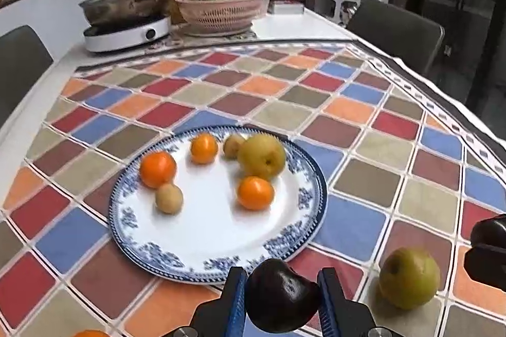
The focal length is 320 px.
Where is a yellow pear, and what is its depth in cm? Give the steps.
Pixel: (261, 155)
Opposite edges: (238, 151), (285, 161)
Span in pixels = √((285 − 238)² + (161 − 151)²) = 48 px
True span ≈ 4.8 cm
Depth = focal length × true span / span in pixels = 320 × 4.8 / 48 = 32.0 cm
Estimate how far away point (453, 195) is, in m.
0.338
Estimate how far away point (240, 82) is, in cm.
51.5
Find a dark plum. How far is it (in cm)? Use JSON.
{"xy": [282, 302], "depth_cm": 10.7}
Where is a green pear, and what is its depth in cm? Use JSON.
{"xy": [409, 278], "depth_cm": 20.9}
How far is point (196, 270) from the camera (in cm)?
23.9
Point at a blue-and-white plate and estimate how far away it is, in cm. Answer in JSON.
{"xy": [203, 243], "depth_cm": 26.8}
